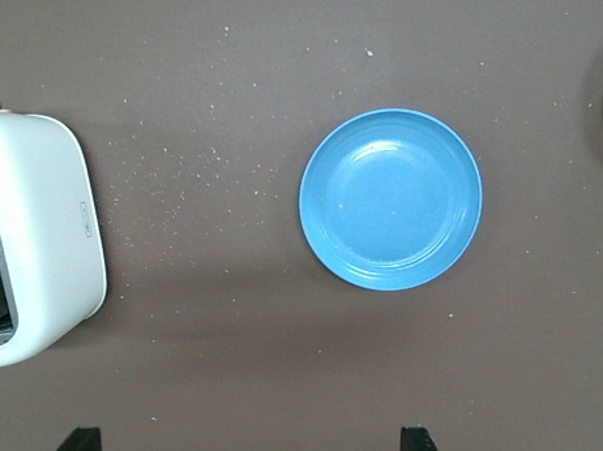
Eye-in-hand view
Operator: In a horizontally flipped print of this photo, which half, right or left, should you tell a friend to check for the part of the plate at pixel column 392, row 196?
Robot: left
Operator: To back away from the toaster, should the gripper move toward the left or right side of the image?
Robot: right
